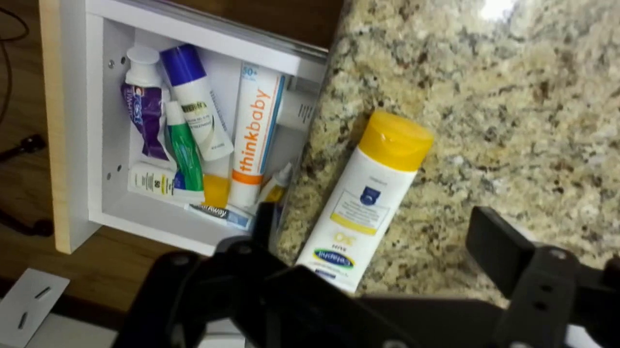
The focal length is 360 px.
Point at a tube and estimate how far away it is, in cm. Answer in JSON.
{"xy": [261, 86], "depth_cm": 36.3}
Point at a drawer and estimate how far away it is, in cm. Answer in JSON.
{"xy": [91, 28], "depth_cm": 32.0}
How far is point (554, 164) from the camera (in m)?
0.25
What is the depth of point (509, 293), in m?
0.13
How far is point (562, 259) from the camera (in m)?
0.11
